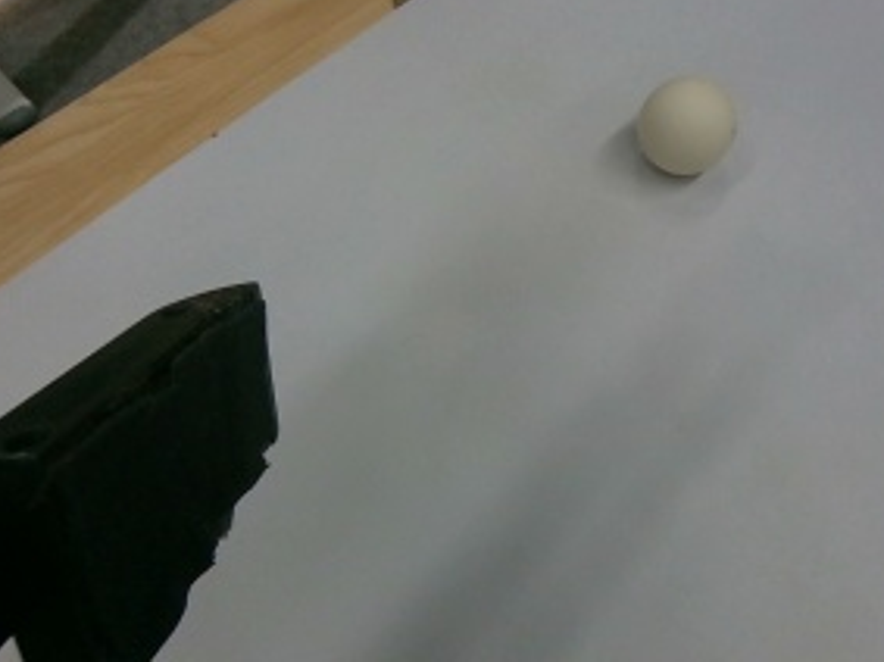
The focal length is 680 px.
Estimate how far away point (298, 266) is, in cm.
27.6
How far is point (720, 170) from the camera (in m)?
0.30
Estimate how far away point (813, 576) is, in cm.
21.8
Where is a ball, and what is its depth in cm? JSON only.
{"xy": [688, 126], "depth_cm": 26.8}
